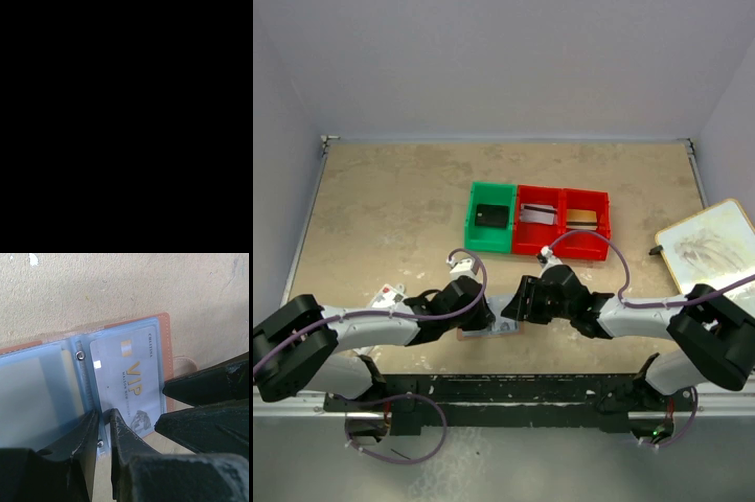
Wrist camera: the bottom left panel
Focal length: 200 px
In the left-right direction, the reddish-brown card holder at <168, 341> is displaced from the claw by 5 cm right.
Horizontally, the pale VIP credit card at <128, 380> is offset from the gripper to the right.
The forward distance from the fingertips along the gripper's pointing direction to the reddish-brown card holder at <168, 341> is 6 cm.
